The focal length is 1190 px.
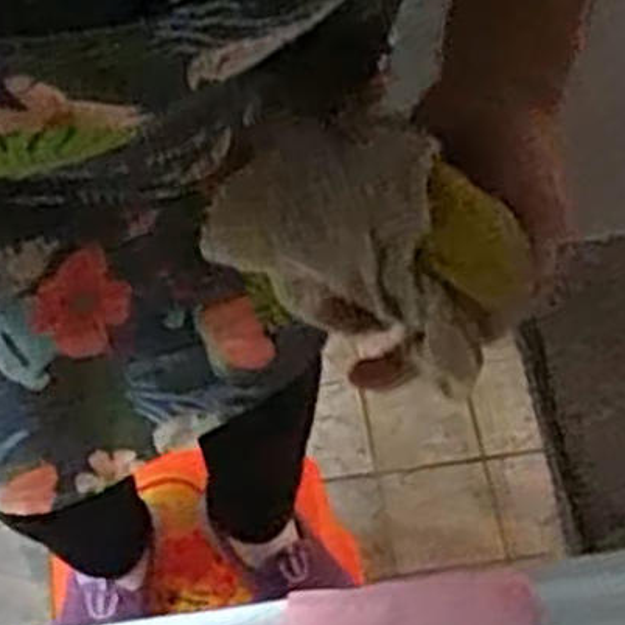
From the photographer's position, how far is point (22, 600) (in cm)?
151.0

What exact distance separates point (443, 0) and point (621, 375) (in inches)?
47.86

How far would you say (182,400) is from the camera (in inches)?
29.19

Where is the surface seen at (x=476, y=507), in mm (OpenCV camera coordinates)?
(217, 258, 1564)

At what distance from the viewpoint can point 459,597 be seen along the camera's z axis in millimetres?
768

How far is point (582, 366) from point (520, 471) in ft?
0.60

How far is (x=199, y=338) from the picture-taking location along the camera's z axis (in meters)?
0.72

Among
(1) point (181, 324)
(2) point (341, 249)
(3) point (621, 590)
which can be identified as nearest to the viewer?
(2) point (341, 249)

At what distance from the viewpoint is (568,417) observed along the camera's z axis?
1613 millimetres

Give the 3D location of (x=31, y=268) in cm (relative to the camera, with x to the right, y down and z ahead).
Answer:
(-14.8, -2.3, 63.4)

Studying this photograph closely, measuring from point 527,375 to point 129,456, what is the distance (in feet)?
3.26

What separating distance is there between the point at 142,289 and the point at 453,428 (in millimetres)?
983

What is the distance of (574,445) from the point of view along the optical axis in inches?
62.57

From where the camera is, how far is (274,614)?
752 mm

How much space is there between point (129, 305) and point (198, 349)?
0.06 meters

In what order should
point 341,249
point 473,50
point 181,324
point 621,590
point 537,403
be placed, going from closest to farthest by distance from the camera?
point 341,249
point 473,50
point 181,324
point 621,590
point 537,403

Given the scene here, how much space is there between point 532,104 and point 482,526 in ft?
3.74

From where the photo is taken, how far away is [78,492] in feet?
2.39

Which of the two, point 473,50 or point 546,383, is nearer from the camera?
point 473,50

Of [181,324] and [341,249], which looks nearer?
[341,249]

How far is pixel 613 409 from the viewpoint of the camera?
1.61 metres

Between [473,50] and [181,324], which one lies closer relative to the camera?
[473,50]

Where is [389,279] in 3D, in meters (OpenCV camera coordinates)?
(0.027, -0.012, 0.415)
